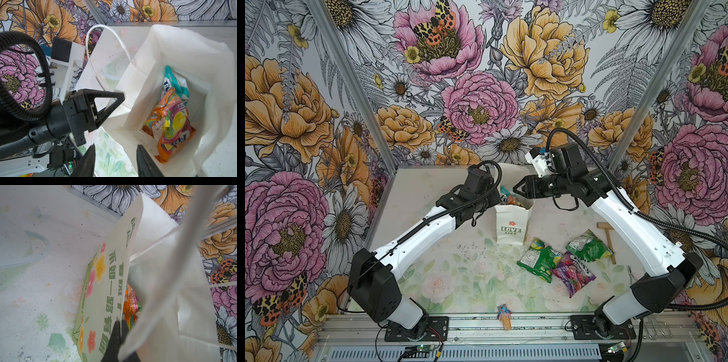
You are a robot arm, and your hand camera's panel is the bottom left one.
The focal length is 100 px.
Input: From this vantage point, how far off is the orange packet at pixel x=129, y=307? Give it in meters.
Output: approx. 0.187 meters
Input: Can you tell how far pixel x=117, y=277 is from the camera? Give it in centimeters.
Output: approx. 10.3 centimeters
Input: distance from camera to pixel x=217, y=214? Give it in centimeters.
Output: approx. 47.1 centimeters
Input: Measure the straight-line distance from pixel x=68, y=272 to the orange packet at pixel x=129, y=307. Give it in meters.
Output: approx. 0.211 meters
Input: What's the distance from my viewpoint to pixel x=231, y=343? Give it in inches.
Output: approx. 18.8 inches
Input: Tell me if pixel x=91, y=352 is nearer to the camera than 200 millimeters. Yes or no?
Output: yes
